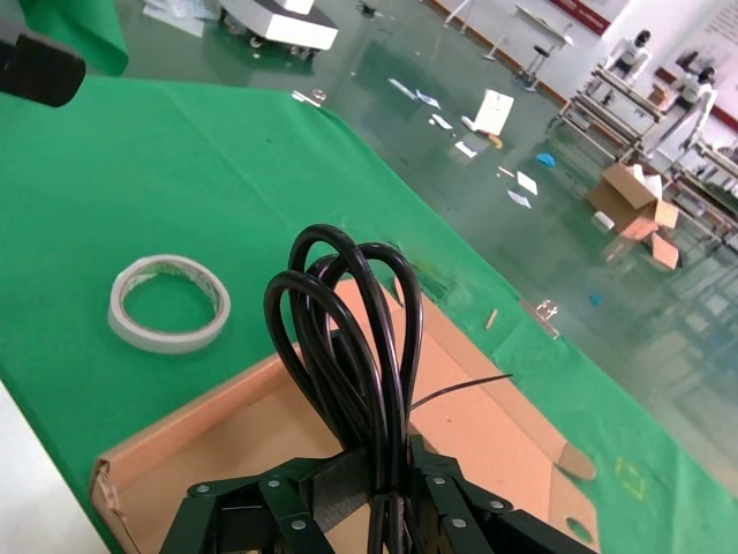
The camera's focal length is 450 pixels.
- the point at (x=548, y=195) camera depth (cm): 364
- the point at (x=551, y=73) camera depth (cm): 635
- the box floor @ (x=484, y=420) camera depth (cm): 45
- the point at (x=400, y=40) camera depth (cm): 466
- the point at (x=570, y=124) camera depth (cm): 589
- the point at (x=504, y=104) camera depth (cm): 353
